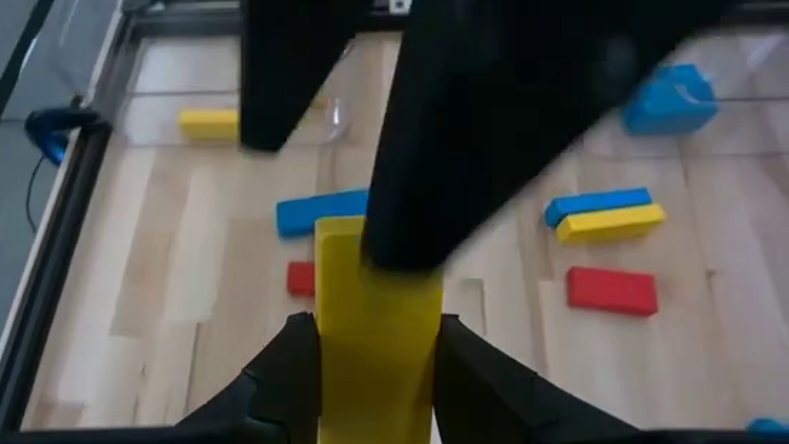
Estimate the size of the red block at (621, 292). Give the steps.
Physical span: about 6.3 cm
Edge pixels: (567, 287), (655, 296)
Span in pixels = sqrt((655 - 567)^2 + (296 - 287)^2) = 88 px
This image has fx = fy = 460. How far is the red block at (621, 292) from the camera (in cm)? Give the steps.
Distance = focal length * physical span / span in pixels = 460 * 6.3 / 88 = 32.9 cm
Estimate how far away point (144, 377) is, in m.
0.367
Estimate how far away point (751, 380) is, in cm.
33.2
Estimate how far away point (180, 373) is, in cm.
36.6
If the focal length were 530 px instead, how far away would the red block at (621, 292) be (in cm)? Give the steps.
Distance = focal length * physical span / span in pixels = 530 * 6.3 / 88 = 37.9 cm
